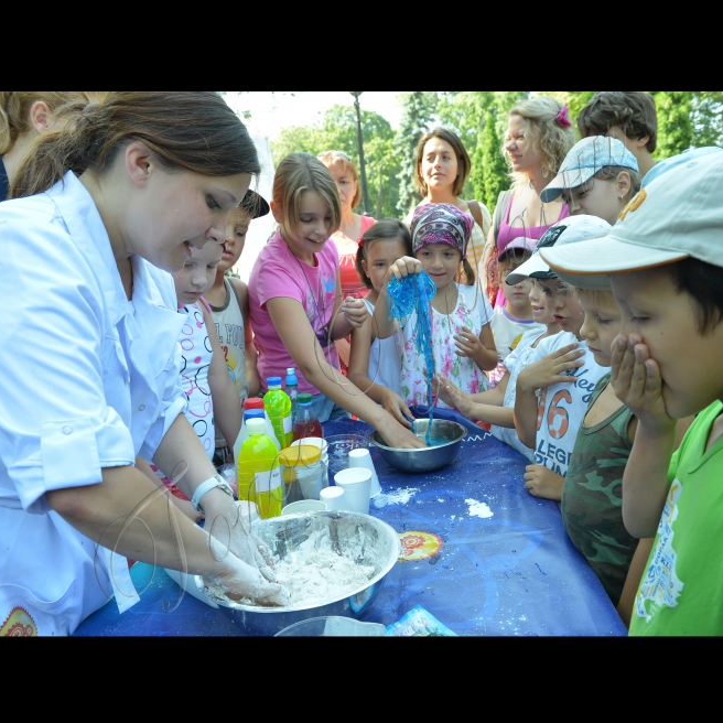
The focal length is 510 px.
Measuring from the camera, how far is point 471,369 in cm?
339

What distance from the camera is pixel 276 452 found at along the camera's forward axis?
199cm

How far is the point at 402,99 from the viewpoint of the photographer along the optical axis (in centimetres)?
205

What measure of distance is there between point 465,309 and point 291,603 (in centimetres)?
240

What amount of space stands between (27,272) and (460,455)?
2.09m

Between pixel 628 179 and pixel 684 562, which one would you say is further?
pixel 628 179

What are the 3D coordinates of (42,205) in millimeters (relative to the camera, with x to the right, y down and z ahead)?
(-784, -383, 1266)

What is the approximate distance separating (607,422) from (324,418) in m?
1.88

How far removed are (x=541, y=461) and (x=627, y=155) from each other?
1714mm

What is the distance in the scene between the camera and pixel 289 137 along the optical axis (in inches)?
188

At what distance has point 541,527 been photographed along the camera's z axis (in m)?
1.94

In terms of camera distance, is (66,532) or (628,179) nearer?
(66,532)

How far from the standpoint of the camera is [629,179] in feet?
8.86

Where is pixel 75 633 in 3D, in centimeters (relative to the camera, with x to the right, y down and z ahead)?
(-81, 77, 146)

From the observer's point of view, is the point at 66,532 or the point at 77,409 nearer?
the point at 77,409

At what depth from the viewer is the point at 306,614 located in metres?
1.27

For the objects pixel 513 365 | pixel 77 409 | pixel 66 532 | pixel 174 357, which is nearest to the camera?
pixel 77 409

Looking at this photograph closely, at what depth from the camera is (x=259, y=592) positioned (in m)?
1.38

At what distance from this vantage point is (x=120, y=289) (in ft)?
4.56

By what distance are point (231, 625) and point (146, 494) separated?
56 cm

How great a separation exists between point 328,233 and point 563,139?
1675mm

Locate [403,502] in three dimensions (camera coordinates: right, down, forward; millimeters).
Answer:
(182, 602, 2199)

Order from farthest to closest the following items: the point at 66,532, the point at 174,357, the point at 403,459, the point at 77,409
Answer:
the point at 403,459 > the point at 174,357 > the point at 66,532 > the point at 77,409
